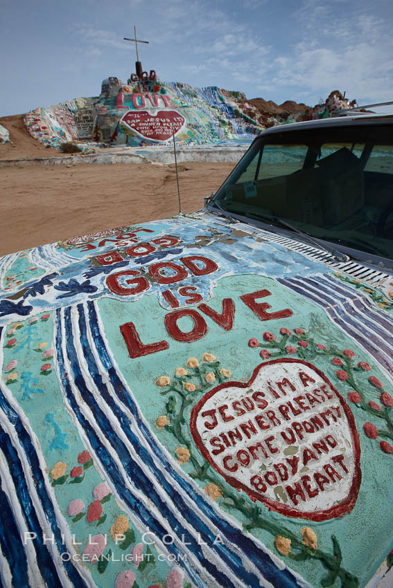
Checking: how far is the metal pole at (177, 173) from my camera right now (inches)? Roughly 75.6 inches.
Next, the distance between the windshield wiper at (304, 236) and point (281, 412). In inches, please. Around 32.3 inches, point to point.
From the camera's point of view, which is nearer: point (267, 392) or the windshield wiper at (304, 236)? Point (267, 392), it seems.
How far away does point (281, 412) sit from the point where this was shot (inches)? It's about 32.7 inches away.
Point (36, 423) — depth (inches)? Looks like 31.4 inches.
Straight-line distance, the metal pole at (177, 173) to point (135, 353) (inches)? They're about 49.5 inches apart.
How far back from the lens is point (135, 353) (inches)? The depth is 36.6 inches.
